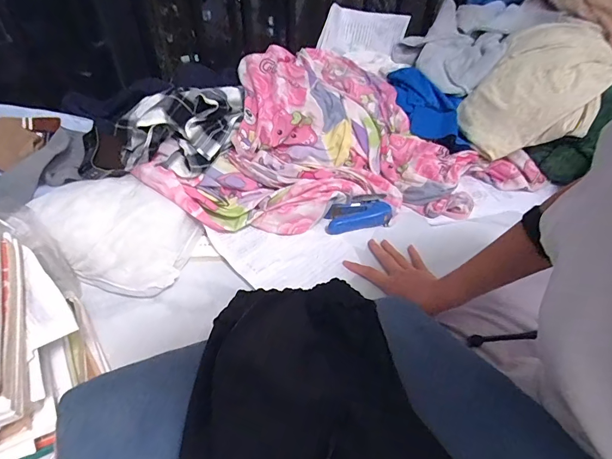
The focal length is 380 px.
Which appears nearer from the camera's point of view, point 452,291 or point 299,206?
point 452,291

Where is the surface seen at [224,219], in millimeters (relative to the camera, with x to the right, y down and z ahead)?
(-146, -18, 673)

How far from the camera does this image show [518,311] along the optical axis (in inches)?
24.02

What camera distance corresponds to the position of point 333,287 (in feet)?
1.326

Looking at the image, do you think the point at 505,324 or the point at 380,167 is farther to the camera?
the point at 380,167

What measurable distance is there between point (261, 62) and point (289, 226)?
0.356 meters

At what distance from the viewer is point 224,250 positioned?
25.46 inches

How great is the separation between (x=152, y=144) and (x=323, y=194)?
312 mm

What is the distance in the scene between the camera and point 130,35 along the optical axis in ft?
2.373

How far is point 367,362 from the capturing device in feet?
1.068

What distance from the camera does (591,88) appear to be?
0.768 metres

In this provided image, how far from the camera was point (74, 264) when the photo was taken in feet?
1.964

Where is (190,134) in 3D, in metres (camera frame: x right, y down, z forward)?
(-0.205, -0.168, 0.674)

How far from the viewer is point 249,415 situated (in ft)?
0.958

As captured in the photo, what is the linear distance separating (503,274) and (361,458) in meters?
0.336

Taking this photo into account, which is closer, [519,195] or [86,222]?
[86,222]

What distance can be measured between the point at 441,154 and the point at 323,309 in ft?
1.795

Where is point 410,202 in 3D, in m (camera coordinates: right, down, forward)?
(0.201, -0.052, 0.758)

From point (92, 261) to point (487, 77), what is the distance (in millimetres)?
864

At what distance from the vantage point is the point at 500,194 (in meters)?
0.803

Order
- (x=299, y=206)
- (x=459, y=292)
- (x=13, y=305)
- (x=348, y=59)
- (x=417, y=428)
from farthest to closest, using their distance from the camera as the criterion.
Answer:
(x=348, y=59) → (x=299, y=206) → (x=459, y=292) → (x=13, y=305) → (x=417, y=428)

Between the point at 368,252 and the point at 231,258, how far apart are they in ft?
0.784

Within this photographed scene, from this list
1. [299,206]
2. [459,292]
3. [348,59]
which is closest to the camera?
[459,292]
